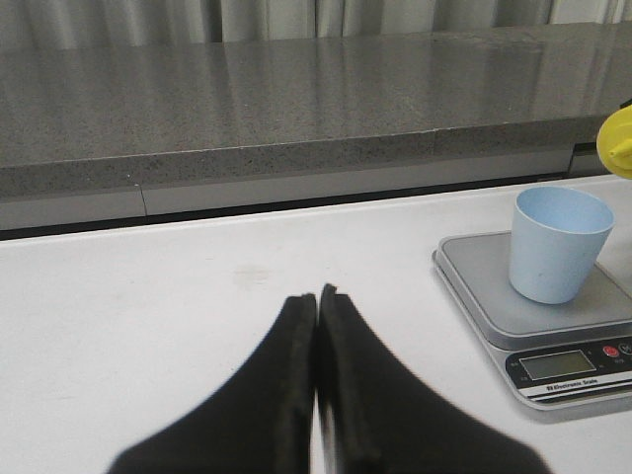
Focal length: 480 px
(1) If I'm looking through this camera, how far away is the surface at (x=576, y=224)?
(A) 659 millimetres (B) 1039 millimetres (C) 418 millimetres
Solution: C
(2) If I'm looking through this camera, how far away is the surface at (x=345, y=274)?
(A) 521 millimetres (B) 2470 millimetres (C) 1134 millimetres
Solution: A
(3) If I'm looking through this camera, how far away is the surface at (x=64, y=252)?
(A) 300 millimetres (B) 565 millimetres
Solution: B
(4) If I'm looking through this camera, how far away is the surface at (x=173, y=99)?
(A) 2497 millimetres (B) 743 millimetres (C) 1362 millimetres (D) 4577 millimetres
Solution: B
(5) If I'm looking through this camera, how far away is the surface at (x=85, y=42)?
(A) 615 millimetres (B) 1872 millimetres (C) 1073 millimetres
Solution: C
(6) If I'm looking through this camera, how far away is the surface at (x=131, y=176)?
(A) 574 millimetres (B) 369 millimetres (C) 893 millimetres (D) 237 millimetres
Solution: A
